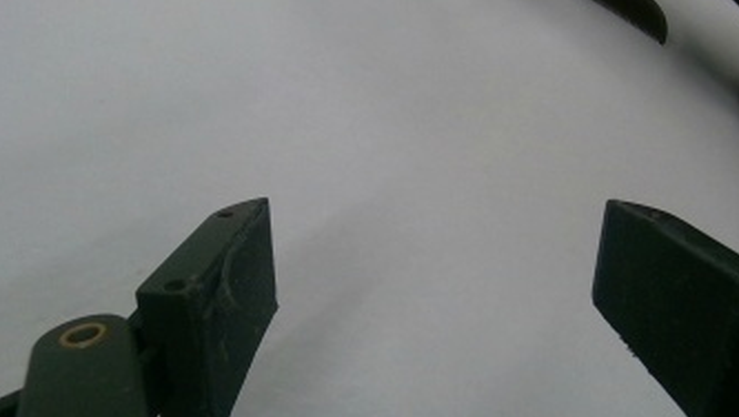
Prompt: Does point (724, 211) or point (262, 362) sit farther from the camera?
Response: point (724, 211)

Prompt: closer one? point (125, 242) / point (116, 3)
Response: point (125, 242)

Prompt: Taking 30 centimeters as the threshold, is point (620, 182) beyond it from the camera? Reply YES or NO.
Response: NO

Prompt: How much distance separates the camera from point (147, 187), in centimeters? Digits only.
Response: 16.0

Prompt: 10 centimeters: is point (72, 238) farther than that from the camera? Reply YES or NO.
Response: YES

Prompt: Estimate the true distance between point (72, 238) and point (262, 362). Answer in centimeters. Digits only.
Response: 6.7

